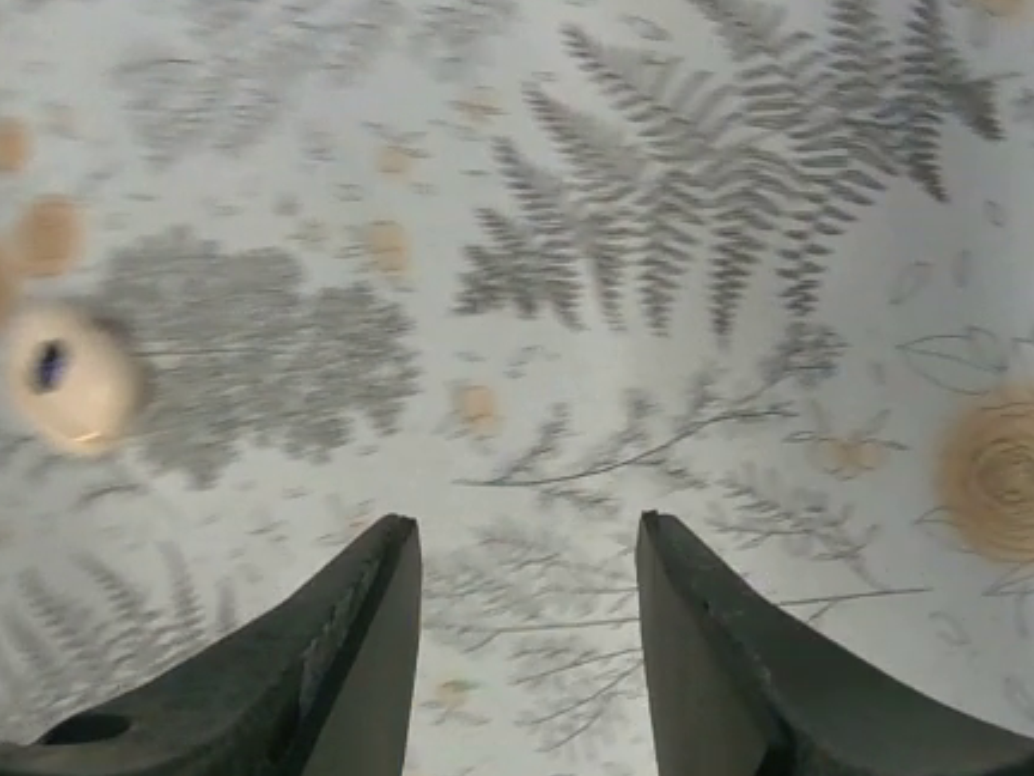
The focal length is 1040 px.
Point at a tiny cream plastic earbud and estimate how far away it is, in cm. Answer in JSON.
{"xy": [75, 374], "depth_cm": 34.9}
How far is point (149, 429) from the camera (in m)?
0.37
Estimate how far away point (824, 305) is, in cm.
27.6
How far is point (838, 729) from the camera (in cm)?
7.4
